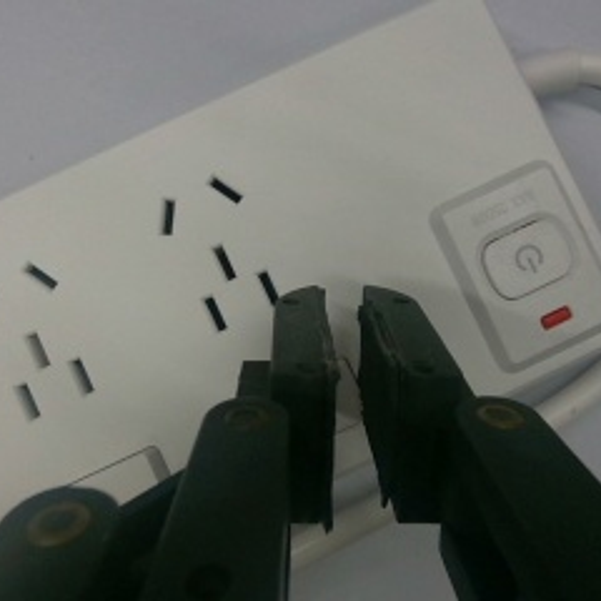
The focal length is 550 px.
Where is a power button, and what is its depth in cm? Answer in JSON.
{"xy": [527, 256], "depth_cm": 11.3}
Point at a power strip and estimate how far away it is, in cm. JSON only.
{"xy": [6, 366], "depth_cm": 11.6}
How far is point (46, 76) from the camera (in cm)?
14.4
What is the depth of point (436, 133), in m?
0.117
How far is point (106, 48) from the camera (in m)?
0.144
